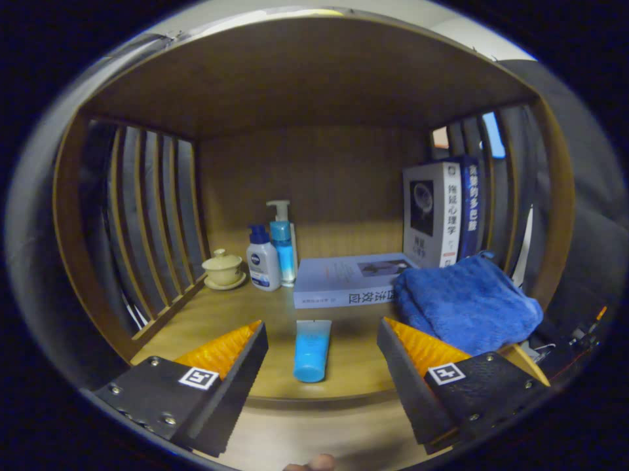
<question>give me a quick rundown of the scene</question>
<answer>A fisheye view into a wooden shelf unit with slatted sides, with an open gripper in front. Inside are a lidded cup on a saucer, a couple of pump bottles, some books, a blue cloth and a blue tube. The surroundings outside the shelf are mostly dark.</answer>
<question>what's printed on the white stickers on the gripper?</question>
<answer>They have black and white square marker patterns, like fiducial tags.</answer>
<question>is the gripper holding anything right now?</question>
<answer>No, the jaws are open and nothing is gripped between them.</answer>
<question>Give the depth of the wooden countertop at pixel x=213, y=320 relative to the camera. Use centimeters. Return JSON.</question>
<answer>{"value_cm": 27.8}</answer>
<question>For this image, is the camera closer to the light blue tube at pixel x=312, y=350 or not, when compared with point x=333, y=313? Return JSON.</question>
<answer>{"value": true}</answer>
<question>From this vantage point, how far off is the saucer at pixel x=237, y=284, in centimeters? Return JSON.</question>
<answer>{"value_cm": 38.7}</answer>
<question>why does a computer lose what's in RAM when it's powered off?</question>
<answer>Ordinary RAM is volatile, so it needs constant power to keep its data.</answer>
